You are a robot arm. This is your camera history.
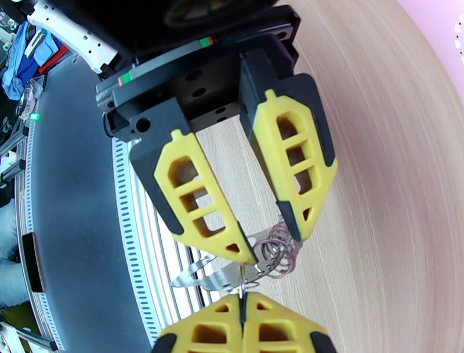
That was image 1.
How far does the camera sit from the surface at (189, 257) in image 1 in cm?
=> 40.5
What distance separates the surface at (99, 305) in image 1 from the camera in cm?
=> 39.9
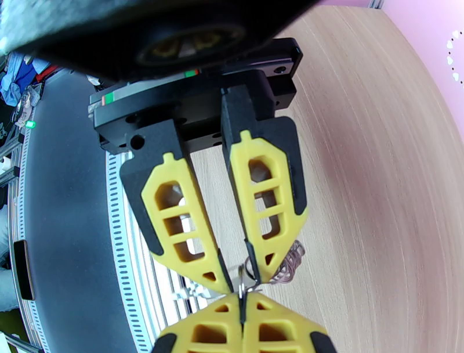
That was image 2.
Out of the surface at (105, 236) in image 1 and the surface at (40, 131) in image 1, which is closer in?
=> surface at (105, 236) in image 1
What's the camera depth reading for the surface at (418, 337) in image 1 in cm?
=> 32.5
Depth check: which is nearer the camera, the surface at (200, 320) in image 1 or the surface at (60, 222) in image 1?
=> surface at (200, 320) in image 1
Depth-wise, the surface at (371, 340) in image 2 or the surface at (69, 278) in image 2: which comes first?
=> surface at (371, 340) in image 2
